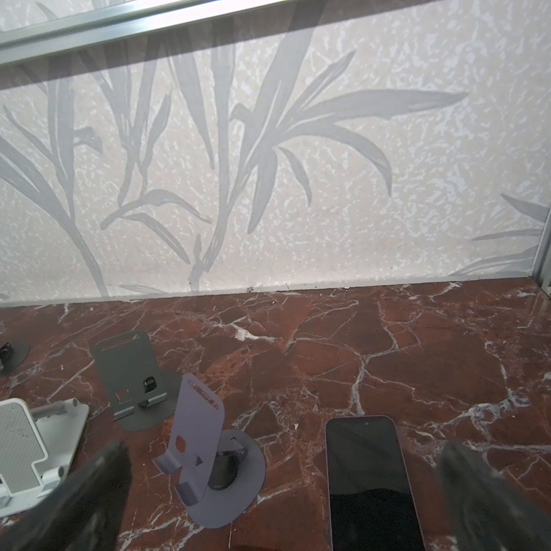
- Q: lateral offset of the dark grey stand at (143, 387) from the end effector's fingertips. Answer in meters. Reply in plain English.
- 0.159 m to the left or so.
- The phone stand at (20, 444) is to the right of the end effector, true?
- No
- if the hand moves 0.3 m straight ahead, does it still fall short of the phone stand at (20, 444)
- No
- What is the remaining forward travel for the fingers to reach the dark grey stand at (143, 387)? Answer in meters. Reply in plain English.
- Roughly 0.198 m ahead of the tips.
